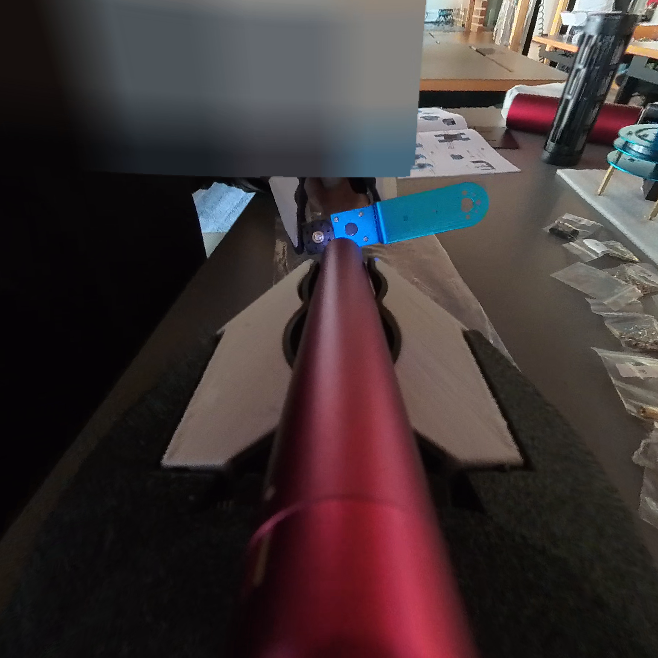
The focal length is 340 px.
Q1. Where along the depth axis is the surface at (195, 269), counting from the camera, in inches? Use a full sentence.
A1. The surface at (195, 269) lies at roughly 15.0 in from the camera.

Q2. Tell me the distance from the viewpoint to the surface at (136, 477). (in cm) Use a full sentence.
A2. In camera coordinates, the surface at (136, 477) has a depth of 6.5 cm.

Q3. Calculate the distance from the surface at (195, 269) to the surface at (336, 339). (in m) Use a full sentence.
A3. The direct distance between the surface at (195, 269) and the surface at (336, 339) works out to 0.347 m.

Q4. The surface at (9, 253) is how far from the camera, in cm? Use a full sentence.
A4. The surface at (9, 253) appears at a camera distance of 22.8 cm.

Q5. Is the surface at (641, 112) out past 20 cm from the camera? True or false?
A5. true

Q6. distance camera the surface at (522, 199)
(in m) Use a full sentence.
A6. From where the picture was taken, the surface at (522, 199) is about 0.417 m away.

